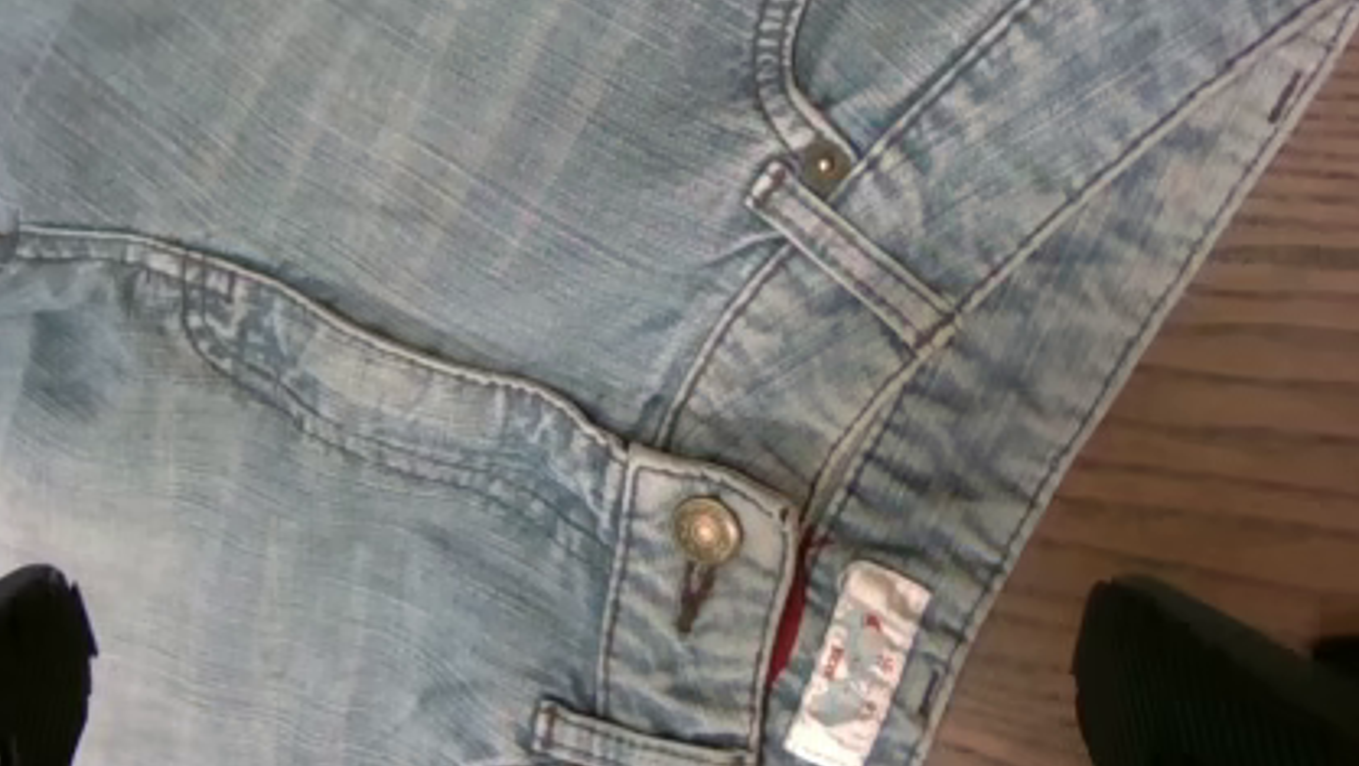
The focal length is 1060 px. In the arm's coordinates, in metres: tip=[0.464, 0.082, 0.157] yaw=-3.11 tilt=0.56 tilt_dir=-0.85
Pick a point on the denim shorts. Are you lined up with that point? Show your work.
Denim shorts: pixel (607, 63)
Spot straight below the gripper: (842, 387)
Error right in the picture ≈ -0.060 m
Error up in the picture ≈ 0.079 m
Picture right, in the arm's axes = (cos(yaw), sin(yaw)) = (cos(-3.11), sin(-3.11)) = (-1.000, -0.032)
Picture up, in the arm's axes = (-sin(yaw), cos(yaw)) = (0.032, -1.000)
Move = error right × picture right + error up × picture up = -0.060 × (-1.000, -0.032) + 0.079 × (0.032, -1.000) = (0.063, -0.077) m
Goal = tip + move = (0.464, 0.082) + (0.063, -0.077) = (0.527, 0.005) m
Length of the move = √(0.063² + (-0.077)²) = 0.099 m
Lined up (within 0.02 m)? 0.099 ≥ 0.02, so no
